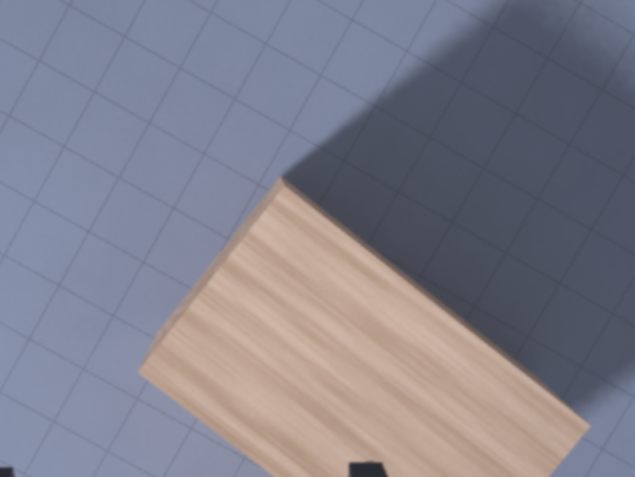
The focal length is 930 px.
How far back from the lens is the spot at pixel (270, 416) in cm?
Answer:
Roughly 16.5 cm from the viewpoint.
Can you estimate how far the spot at pixel (395, 467) is from the block at (359, 382) in cm?
Answer:
That's roughly 1.7 cm.
which of the spot at pixel (190, 396) and the spot at pixel (155, 391) does the camera see from farther away
Answer:
The farther one is the spot at pixel (155, 391).
In terms of distance from the camera, by what margin does the spot at pixel (47, 266) exceed the spot at pixel (337, 304) in cm?
Answer:
Looks like 2.7 cm.
